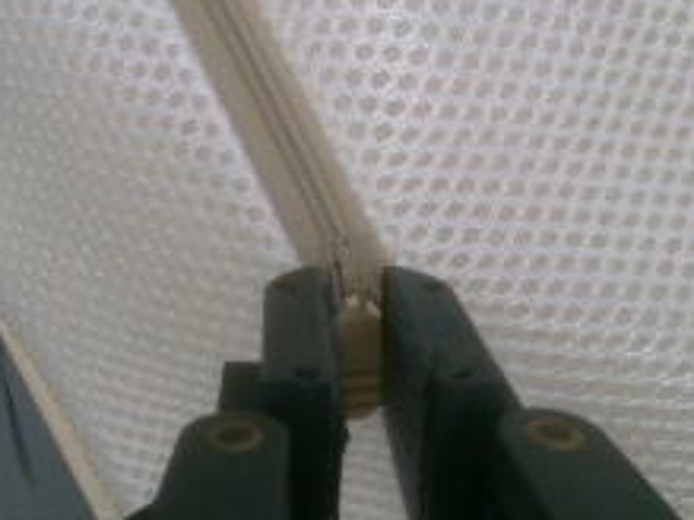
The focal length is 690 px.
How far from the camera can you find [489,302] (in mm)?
110

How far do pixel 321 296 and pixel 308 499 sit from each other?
0.089 ft

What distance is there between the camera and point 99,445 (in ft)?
0.392

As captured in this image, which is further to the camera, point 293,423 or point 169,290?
point 169,290

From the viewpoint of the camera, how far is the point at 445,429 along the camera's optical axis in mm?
75

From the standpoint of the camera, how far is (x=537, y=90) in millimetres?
110

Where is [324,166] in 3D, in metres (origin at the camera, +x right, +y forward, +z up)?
(-0.003, 0.103, 0.014)

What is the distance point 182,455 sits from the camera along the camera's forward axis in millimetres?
63

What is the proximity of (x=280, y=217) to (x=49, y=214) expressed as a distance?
4.1 centimetres

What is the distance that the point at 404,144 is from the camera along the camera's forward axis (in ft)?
0.346

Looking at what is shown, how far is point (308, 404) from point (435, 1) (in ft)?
0.218

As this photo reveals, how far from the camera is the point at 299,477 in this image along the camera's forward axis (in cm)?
7.3

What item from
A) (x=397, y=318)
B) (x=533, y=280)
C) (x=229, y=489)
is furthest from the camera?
(x=533, y=280)

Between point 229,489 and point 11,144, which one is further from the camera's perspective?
point 11,144

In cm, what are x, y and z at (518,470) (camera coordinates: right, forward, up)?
(1.6, 6.5, -2.0)

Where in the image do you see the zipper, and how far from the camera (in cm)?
(251, 87), 10.2 cm

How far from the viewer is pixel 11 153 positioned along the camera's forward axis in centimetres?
10.9

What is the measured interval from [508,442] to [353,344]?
0.105 ft
